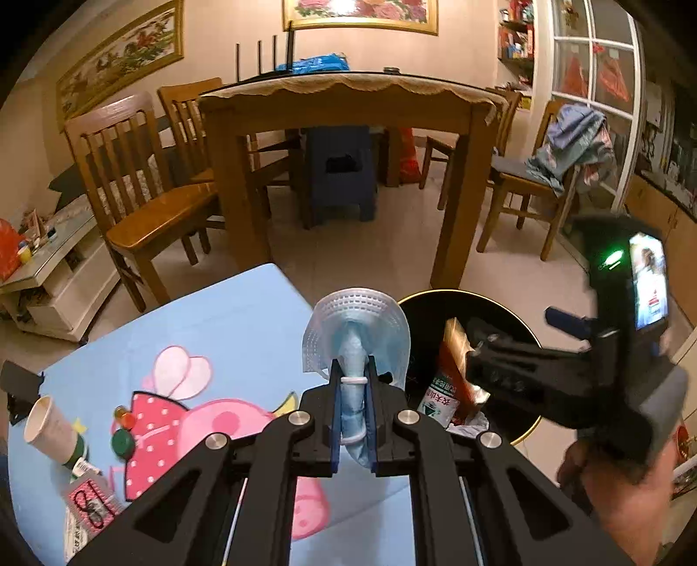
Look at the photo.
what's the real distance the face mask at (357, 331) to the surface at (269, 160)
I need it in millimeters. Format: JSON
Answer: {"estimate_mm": 1157}
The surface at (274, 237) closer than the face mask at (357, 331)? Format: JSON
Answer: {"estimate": false}
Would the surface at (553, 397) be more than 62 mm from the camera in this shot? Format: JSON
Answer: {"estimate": true}
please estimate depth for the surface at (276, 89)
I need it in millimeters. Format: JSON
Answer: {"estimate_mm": 482}
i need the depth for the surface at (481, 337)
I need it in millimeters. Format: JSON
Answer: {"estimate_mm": 172}
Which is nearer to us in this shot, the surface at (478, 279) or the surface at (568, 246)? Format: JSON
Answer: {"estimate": "surface at (478, 279)"}
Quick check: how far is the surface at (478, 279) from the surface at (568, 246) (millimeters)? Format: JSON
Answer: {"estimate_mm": 942}
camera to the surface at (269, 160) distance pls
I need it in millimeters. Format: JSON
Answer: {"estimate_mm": 1022}
